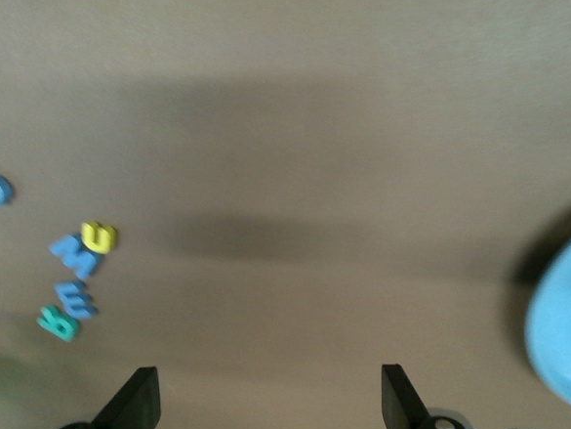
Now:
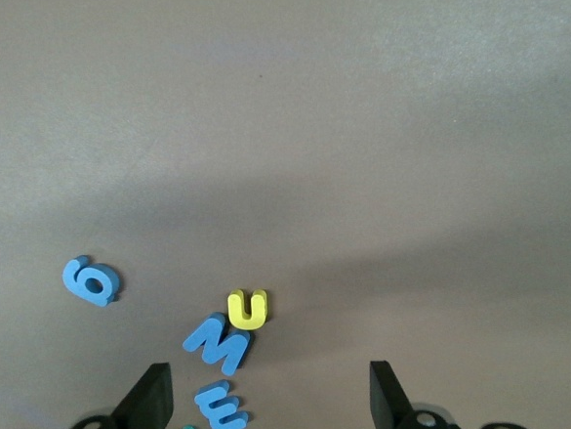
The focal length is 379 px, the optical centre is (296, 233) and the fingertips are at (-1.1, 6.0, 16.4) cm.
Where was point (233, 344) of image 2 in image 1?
[85, 258]
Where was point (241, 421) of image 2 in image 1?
[87, 312]
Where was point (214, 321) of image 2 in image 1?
[71, 238]
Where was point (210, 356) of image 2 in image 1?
[68, 261]
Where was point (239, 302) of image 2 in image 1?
[90, 230]
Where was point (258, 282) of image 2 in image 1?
[113, 218]
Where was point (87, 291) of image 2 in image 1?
out of view
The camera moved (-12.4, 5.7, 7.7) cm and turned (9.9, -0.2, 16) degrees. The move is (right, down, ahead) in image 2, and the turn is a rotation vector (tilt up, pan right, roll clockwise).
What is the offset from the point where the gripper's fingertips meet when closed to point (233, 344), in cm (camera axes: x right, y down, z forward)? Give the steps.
In image 1: (85, 258)
Lens distortion: small
Without the rotation = (85, 258) rotated by (-9.9, 0.2, -16) degrees = (103, 384)
Disparity in x = 103 - 233 = -130 px
Pixels from centre = 103 - 296 = -193 px
Depth = (focal length × move right - pixels from centre × move ahead) / disparity = (379 × (-12.4) - (-193) × 7.7) / (-130) = (-4699.6 - (-1486.1)) / (-130) = -3213.5 / (-130) = 24.7 cm
Right of the camera = (x - centre x) × depth / focal length = (233 - 296) × 24.7 / 379 = -4.1 cm
Down from the camera = (y - centre y) × depth / focal length = (344 - 233) × 24.7 / 379 = 7.2 cm
From the fingertips = (right, down, depth) - fingertips = (-4.1, 7.2, 24.7) - (-1.1, 6.0, 16.4) = (-3.0, 1.2, 8.3) cm
Between the fingers? no
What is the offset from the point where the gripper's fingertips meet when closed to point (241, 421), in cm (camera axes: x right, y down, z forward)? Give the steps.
In image 1: (87, 312)
Lens distortion: small
Without the rotation = (87, 312) rotated by (-9.9, 0.2, -16) degrees = (116, 442)
Disparity in x = 116 - 241 = -125 px
Pixels from centre = 116 - 296 = -180 px
Depth = (focal length × move right - pixels from centre × move ahead) / disparity = (379 × (-12.4) - (-180) × 7.7) / (-125) = (-4699.6 - (-1386)) / (-125) = -3313.6 / (-125) = 26.5 cm
Right of the camera ≈ -3.8 cm
Down from the camera ≈ 13.3 cm
From the fingertips = (right, down, depth) - fingertips = (-3.8, 13.3, 26.5) - (-1.1, 6.0, 16.4) = (-2.7, 7.3, 10.1) cm
Between the fingers? no
